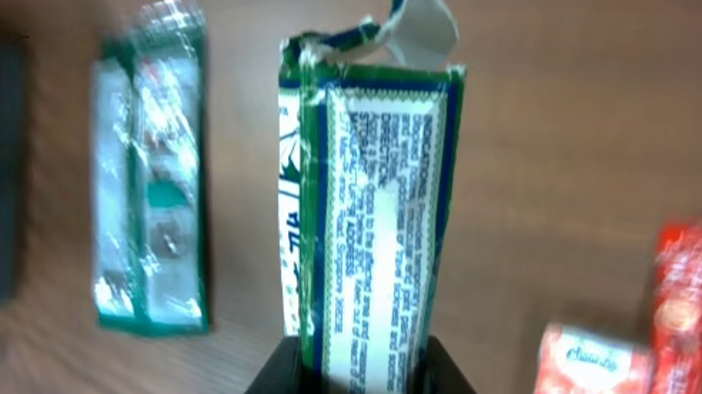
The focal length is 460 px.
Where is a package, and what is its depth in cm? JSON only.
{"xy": [150, 67], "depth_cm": 42.9}
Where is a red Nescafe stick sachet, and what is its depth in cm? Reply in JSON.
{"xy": [697, 244], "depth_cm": 25.4}
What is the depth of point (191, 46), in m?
0.42
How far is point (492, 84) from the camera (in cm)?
30.7
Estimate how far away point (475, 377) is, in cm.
31.6
